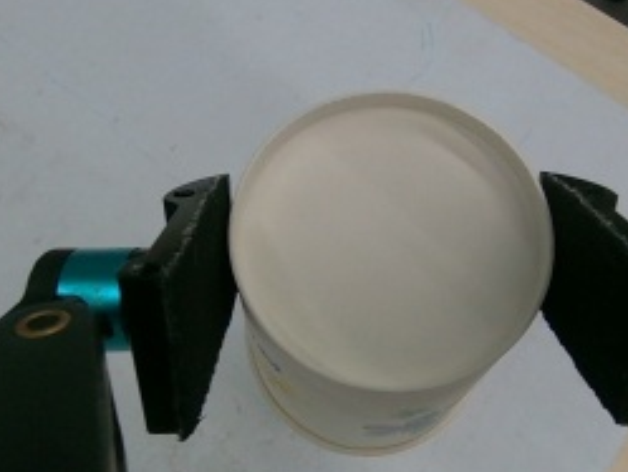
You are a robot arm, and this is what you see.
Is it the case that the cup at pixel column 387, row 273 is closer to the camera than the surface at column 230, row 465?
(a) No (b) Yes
b

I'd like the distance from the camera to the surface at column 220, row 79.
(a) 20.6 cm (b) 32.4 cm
b

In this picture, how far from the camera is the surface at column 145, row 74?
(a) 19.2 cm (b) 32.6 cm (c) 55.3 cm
b

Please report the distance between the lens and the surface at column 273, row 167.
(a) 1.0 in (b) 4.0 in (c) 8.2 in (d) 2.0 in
b

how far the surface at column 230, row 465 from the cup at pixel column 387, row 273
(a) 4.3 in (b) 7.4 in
b

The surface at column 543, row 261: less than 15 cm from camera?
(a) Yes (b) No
a

